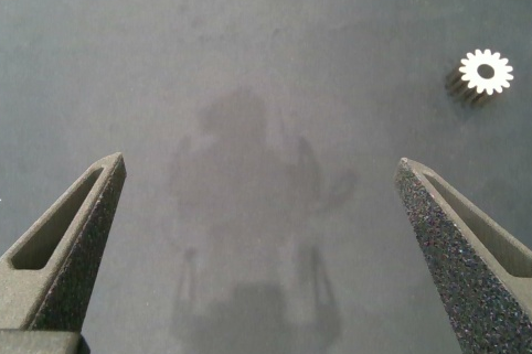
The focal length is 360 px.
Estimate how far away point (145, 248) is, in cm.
30.6
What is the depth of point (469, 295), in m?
0.085
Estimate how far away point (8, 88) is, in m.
0.350
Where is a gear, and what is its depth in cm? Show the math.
Position in the image: (479, 78)
Edge pixels: (462, 59), (496, 93)
Apparent size = √((496 − 462)² + (93 − 59)²) = 48 px
True size ≈ 3.9 cm
Distance = focal length × true size ÷ apparent size = 360 × 3.9 ÷ 48 = 29.2 cm
